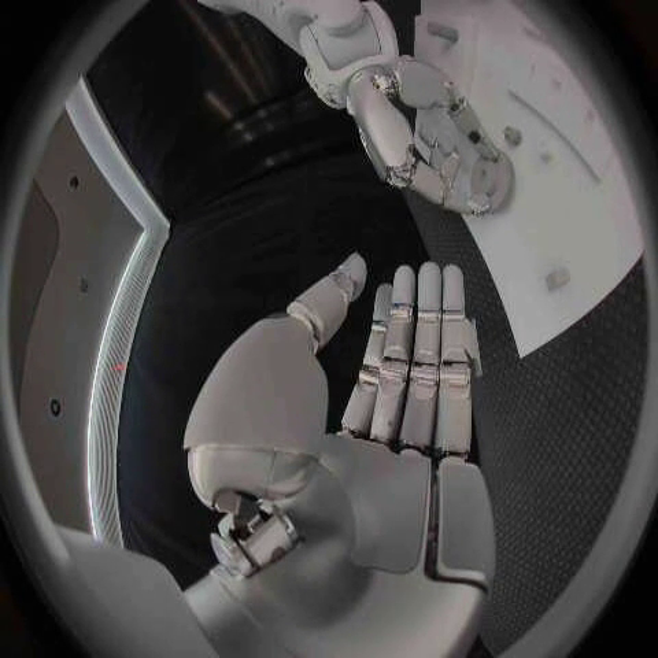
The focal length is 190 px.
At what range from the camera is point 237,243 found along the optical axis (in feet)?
3.147

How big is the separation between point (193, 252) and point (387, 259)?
120.8 centimetres

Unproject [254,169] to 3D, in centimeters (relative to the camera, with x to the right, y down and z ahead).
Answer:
(-57.4, -95.1, 112.9)

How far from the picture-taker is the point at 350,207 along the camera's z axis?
91.1cm

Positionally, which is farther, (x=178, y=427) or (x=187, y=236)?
(x=187, y=236)

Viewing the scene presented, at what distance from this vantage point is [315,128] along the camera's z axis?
0.991 m

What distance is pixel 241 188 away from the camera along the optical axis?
121.2 cm

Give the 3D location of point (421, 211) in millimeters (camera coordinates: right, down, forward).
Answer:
(227, -239, 408)

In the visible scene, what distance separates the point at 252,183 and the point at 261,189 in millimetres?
167

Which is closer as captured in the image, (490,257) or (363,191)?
(490,257)

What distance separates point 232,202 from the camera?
115.7 centimetres

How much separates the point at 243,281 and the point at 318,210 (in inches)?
19.62

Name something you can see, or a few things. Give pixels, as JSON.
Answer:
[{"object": "board", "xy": [590, 218]}]

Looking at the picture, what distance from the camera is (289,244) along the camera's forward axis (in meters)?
0.875

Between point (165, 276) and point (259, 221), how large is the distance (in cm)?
80.0

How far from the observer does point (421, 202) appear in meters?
0.396

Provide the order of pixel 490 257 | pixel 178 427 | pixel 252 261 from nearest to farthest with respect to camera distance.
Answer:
pixel 490 257, pixel 178 427, pixel 252 261

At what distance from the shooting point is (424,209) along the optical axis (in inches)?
15.28
